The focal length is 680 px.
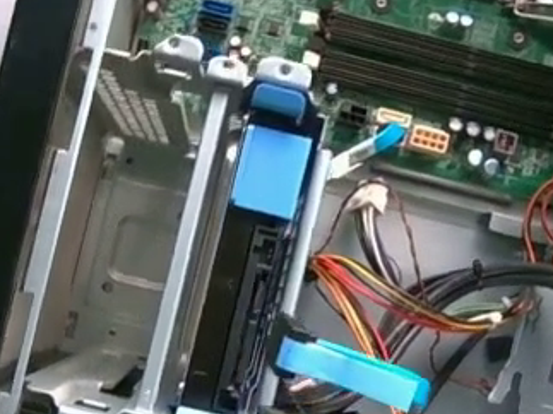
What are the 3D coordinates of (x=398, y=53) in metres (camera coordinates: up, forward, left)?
(0.078, 0.365, -0.062)

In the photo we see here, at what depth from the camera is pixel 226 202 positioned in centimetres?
22.0

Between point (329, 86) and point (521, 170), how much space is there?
111mm

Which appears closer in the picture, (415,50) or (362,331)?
(362,331)

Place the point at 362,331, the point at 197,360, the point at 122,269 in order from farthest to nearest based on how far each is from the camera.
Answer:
the point at 122,269 > the point at 362,331 > the point at 197,360

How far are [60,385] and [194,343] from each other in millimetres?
49

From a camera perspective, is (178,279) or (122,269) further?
(122,269)

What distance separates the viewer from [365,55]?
1.204ft

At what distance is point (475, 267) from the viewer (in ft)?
1.037

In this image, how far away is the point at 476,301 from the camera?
355 mm

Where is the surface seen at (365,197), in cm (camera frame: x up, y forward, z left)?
(0.4, 35.8, -4.5)

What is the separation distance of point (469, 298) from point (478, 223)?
0.155 feet

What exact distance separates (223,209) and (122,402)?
7.9cm

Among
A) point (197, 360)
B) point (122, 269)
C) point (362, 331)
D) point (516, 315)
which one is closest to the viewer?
point (197, 360)

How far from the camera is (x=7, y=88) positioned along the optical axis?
0.196 m

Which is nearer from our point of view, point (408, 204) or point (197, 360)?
point (197, 360)

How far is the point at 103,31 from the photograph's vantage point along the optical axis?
208 millimetres

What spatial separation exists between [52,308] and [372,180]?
172mm

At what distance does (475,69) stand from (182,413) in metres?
0.251

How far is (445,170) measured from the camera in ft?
1.208

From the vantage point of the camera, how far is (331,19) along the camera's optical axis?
1.187 feet

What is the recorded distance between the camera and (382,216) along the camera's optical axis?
14.61 inches

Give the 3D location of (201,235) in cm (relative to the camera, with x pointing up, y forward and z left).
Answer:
(-0.9, 22.1, 2.5)
